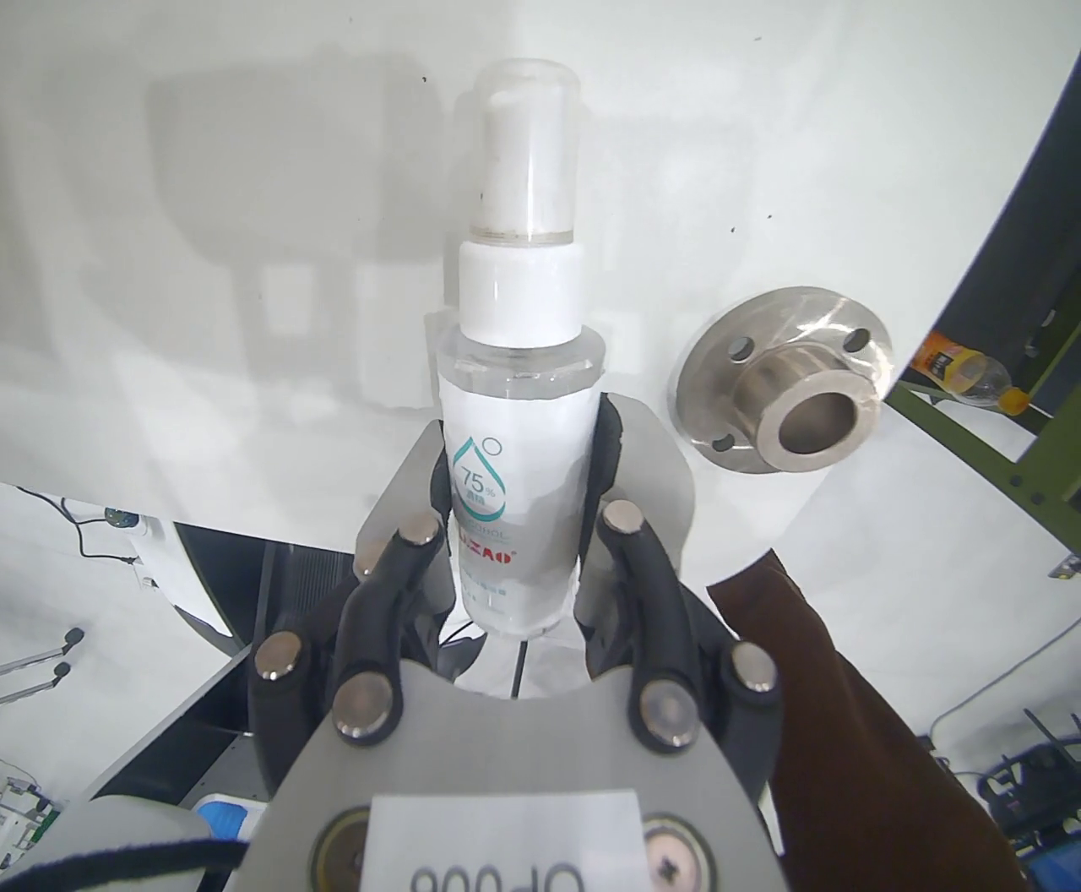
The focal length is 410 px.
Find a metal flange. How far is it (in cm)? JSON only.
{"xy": [784, 392], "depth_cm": 9.2}
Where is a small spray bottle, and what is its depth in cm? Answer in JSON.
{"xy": [519, 337], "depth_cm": 8.6}
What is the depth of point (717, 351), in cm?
10.4
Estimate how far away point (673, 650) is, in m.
0.064
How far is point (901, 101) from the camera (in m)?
0.077
